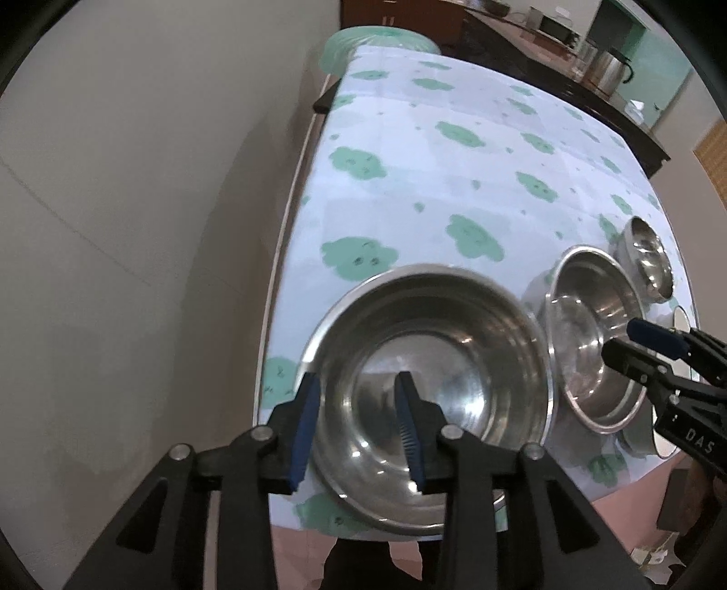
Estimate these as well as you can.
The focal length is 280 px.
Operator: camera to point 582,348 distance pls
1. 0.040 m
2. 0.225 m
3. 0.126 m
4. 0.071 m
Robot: 2
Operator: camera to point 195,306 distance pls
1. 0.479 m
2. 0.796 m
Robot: 1
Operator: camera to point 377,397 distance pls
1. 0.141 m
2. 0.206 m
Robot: 2
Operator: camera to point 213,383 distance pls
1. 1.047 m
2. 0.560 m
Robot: 2
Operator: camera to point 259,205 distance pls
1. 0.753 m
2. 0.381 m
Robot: 1
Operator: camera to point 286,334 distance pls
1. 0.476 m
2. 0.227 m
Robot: 2
